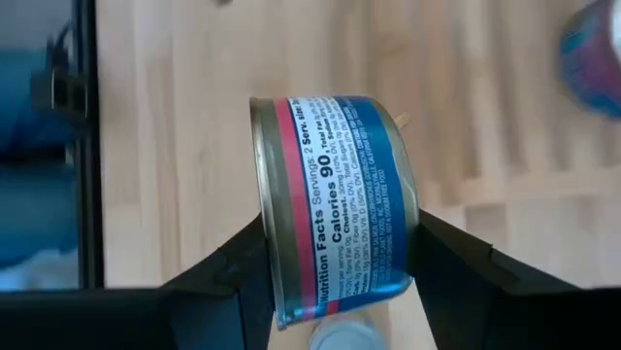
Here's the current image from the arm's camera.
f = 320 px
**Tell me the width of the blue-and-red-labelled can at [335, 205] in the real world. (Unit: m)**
0.043

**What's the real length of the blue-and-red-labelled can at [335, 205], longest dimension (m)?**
0.066

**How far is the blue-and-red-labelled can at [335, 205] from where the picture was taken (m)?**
0.085

